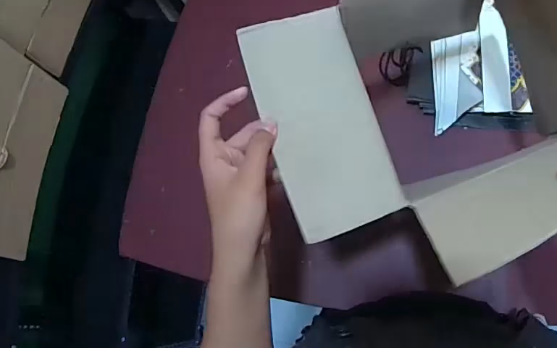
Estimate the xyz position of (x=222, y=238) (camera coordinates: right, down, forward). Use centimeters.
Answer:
(-4.9, 5.4, 37.0)

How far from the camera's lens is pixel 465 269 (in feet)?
1.03

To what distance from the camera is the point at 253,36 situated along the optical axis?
391mm

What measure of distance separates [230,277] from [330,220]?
0.329 feet

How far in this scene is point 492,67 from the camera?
647mm

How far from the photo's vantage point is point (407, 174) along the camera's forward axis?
0.77 meters

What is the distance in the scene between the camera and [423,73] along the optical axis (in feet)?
2.26

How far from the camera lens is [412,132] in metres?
0.75

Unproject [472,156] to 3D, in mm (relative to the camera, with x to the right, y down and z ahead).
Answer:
(326, -26, 702)

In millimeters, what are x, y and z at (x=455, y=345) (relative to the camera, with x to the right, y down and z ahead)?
(129, 144, 322)

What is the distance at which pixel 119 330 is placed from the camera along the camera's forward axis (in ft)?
3.40

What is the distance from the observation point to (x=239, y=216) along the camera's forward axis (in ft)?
1.18

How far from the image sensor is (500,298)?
60.4 cm
